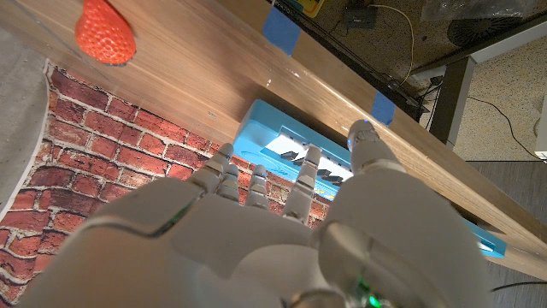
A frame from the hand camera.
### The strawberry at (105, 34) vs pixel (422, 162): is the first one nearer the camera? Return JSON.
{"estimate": true}

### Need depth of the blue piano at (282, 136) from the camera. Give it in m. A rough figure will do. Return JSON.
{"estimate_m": 0.18}

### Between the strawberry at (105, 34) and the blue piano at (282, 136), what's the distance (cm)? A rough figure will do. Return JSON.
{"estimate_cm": 16}

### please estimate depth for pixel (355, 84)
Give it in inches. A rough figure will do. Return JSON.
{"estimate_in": 6}

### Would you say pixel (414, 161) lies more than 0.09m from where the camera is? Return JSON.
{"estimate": true}

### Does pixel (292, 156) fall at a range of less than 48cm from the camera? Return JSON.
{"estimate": true}

